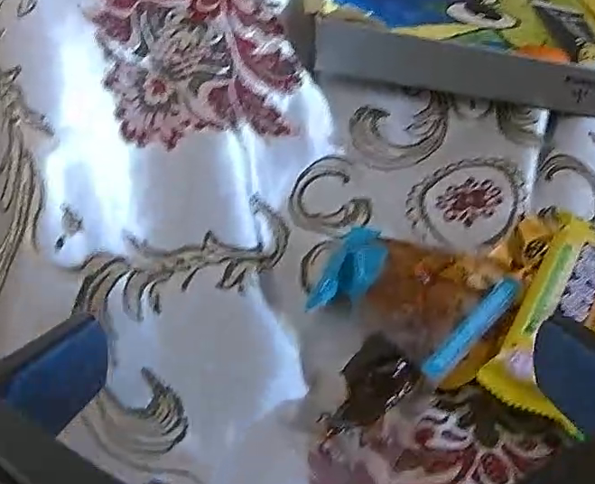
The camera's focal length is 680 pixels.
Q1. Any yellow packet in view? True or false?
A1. True

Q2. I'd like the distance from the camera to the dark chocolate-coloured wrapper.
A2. 266 millimeters

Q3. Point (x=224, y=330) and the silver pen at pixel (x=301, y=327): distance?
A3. I can't answer that: there isn't a silver pen in the photo.

